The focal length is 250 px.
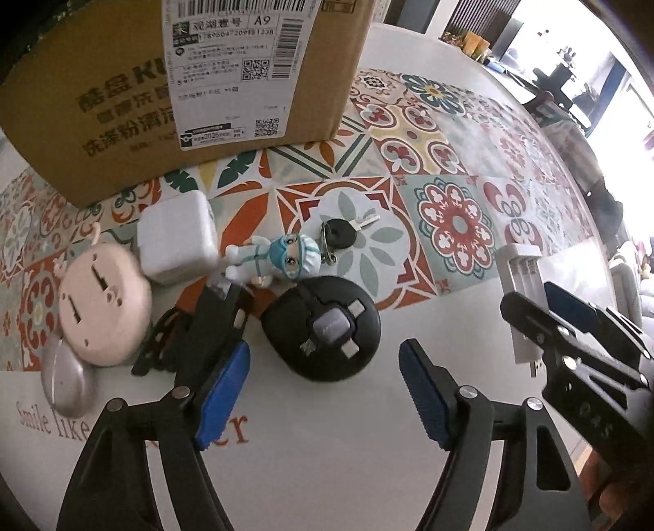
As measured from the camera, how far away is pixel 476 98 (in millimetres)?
274

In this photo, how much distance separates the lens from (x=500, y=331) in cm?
15.9

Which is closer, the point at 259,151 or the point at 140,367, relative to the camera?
the point at 140,367

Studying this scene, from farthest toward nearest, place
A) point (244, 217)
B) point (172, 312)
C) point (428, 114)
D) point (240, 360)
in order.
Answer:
point (428, 114) → point (244, 217) → point (172, 312) → point (240, 360)

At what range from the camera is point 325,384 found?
0.434 feet

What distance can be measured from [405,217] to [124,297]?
0.604ft

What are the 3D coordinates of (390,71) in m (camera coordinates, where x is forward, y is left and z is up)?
(0.246, -0.089, 0.279)

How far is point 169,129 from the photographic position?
0.113m

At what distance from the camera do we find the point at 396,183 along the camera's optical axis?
0.589ft

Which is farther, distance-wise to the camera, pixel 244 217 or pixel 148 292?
pixel 244 217

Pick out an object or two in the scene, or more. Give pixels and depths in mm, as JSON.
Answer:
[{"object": "figurine", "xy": [278, 257], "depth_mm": 123}, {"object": "black round adapter", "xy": [323, 327], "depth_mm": 114}]

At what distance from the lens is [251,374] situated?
12.8 centimetres

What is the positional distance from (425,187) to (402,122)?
0.277 feet

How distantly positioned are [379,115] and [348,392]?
238 millimetres

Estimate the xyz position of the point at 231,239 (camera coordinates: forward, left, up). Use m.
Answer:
(0.148, 0.058, 0.024)

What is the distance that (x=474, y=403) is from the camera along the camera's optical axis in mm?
63

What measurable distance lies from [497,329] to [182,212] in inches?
9.00

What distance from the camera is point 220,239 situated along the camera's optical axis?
0.482 feet
